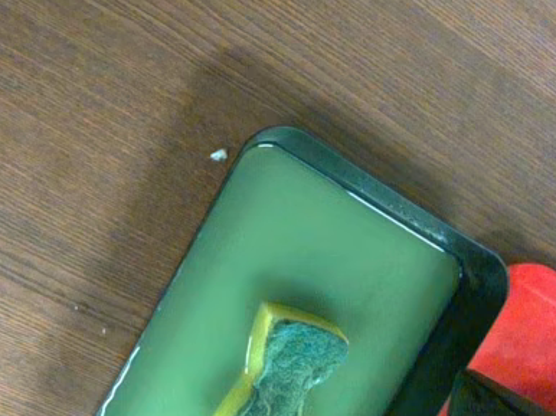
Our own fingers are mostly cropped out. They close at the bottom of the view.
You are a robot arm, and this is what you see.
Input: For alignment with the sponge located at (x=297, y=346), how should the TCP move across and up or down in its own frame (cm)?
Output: It's 4.5 centimetres right and 11.1 centimetres down in the gripper's frame.
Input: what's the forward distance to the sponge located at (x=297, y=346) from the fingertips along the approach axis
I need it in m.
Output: Approximately 0.151 metres.
